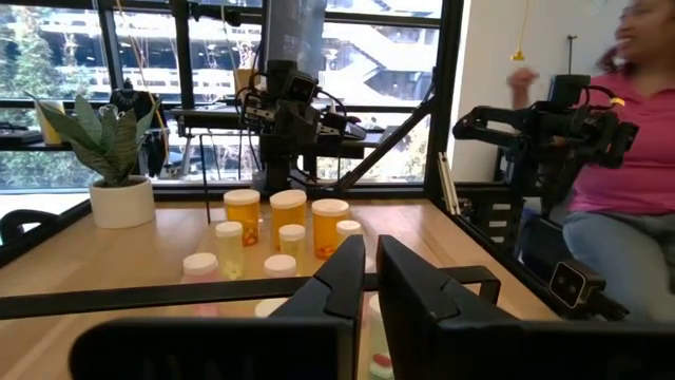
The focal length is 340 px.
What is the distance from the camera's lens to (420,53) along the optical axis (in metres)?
3.252

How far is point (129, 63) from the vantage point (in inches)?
114.02

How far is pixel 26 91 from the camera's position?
9.185ft

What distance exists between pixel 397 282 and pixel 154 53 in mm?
3467

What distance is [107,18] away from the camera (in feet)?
9.153

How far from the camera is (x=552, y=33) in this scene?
2.751 m

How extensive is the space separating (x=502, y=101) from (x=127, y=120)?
2.908m

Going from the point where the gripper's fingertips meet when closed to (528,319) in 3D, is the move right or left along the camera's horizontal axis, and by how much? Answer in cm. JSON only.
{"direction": "right", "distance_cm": 20.2}

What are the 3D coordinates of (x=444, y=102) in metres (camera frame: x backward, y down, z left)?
(-0.746, -0.197, -0.228)

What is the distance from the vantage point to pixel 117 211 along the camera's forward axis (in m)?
0.591

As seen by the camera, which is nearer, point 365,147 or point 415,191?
point 415,191

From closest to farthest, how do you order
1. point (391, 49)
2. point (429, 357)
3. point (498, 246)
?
1. point (429, 357)
2. point (498, 246)
3. point (391, 49)

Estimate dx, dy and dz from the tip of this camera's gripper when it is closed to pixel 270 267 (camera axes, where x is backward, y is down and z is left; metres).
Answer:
(-0.174, 0.043, 0.068)

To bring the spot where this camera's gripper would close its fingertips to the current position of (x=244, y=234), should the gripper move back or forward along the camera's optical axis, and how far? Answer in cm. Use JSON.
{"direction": "forward", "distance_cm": 33.7}

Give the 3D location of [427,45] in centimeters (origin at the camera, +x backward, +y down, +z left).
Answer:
(-324.8, -140.5, -83.2)

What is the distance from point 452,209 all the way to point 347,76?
273.8cm

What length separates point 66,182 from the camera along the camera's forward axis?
2705 mm

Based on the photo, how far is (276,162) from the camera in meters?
0.748

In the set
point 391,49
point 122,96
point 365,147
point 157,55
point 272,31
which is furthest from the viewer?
point 391,49

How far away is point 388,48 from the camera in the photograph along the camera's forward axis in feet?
10.494

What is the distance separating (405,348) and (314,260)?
34.8 centimetres

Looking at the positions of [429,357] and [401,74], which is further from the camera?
[401,74]

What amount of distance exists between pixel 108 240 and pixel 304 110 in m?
0.383

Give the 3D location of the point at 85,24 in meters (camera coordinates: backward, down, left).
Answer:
(-2.764, -1.376, 2.085)

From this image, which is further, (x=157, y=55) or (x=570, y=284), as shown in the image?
(x=157, y=55)

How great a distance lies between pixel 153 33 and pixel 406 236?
10.427 feet

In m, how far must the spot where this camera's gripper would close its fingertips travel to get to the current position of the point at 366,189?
0.702
